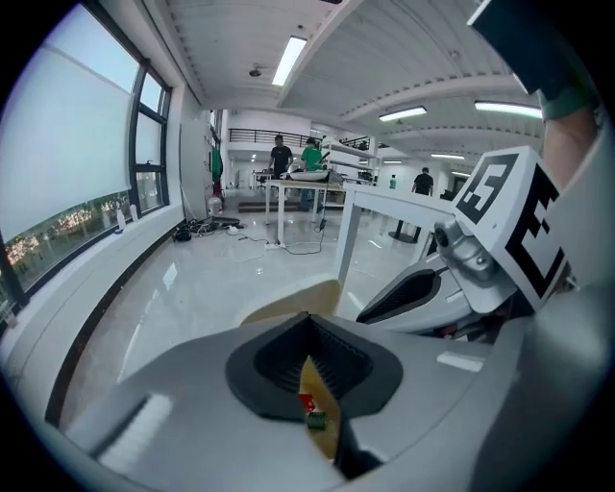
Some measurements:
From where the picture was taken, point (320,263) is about 1.47 meters away.
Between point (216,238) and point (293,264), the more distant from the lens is point (216,238).
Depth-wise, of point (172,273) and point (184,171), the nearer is point (172,273).
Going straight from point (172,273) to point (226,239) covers 0.85 meters.
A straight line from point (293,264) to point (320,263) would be 0.28 meters long.
